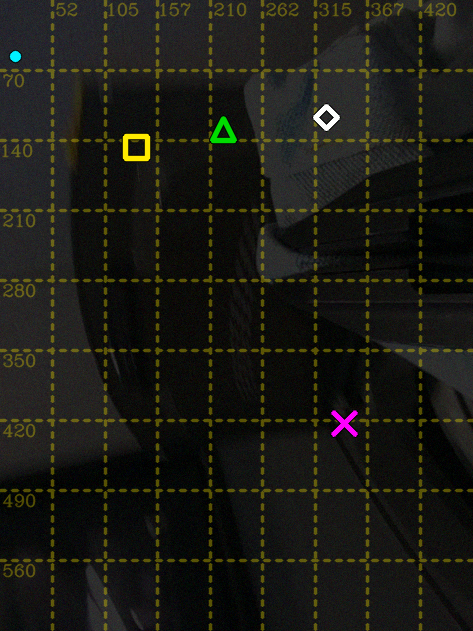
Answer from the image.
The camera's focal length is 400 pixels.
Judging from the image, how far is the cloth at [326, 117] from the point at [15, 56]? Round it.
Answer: roughly 17in
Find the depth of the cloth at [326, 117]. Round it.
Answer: roughly 4in
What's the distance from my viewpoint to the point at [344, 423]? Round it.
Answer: roughly 21in
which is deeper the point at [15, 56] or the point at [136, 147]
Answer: the point at [15, 56]
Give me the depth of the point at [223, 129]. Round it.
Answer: roughly 12in
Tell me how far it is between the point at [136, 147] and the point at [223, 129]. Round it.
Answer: roughly 3in
